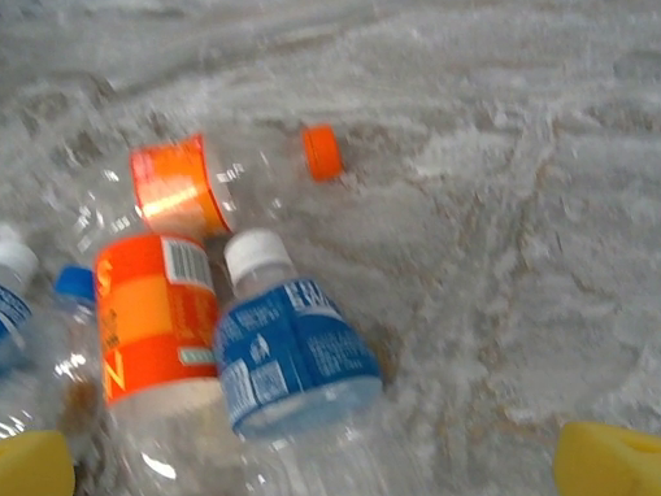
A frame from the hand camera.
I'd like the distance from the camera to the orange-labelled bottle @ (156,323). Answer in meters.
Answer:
0.220 m
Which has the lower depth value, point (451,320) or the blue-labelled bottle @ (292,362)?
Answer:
The blue-labelled bottle @ (292,362)
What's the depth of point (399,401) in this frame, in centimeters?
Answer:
23.5 cm
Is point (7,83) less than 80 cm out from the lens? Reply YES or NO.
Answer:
YES
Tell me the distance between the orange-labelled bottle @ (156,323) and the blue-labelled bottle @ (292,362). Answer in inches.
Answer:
2.8 in
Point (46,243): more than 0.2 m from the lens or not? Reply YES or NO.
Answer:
YES
